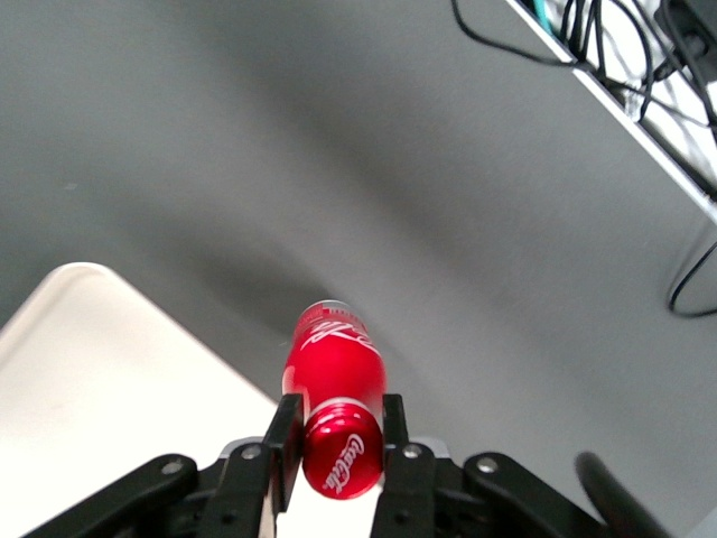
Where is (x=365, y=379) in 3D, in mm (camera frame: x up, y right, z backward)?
(-46, 1, -182)

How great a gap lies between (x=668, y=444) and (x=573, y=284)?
18.5cm

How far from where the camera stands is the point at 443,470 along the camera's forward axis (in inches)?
4.19

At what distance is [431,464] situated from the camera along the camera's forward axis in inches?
4.04

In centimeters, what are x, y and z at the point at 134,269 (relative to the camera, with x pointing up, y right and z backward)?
(0.0, -19.2, -36.0)

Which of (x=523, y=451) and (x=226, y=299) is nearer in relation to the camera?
(x=226, y=299)

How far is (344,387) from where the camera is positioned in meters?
0.17

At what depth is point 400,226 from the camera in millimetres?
369

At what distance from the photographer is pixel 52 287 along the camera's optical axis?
356 mm

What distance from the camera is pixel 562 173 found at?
37.1 centimetres

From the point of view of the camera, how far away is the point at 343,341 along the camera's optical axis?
0.659 feet

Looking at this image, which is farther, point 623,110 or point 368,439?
point 623,110

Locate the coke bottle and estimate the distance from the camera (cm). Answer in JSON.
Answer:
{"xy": [334, 387], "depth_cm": 17.1}

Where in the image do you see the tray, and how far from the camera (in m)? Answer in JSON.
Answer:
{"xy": [101, 392], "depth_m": 0.368}

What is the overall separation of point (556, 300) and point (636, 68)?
0.21m

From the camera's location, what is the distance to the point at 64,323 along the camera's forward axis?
0.36 metres

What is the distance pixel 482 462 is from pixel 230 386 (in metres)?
0.31

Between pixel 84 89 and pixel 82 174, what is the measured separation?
0.222 feet

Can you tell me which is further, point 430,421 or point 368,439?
point 430,421
